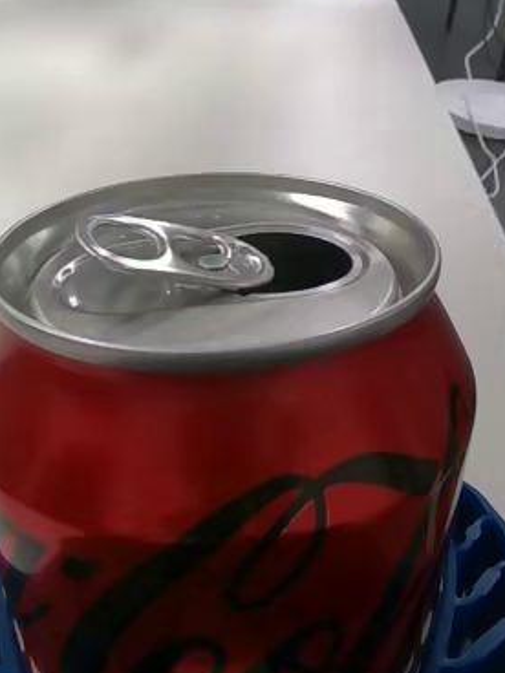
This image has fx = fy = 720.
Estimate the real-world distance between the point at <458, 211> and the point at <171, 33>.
approx. 0.333m
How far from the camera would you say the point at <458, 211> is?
approx. 0.371m
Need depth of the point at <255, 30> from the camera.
approx. 0.602m
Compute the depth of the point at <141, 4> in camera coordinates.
approx. 0.644m
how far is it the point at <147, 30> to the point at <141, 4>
approx. 0.079m
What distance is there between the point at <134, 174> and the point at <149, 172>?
approx. 0.008m
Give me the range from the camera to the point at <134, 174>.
approx. 0.382m
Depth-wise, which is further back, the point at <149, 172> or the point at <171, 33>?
the point at <171, 33>
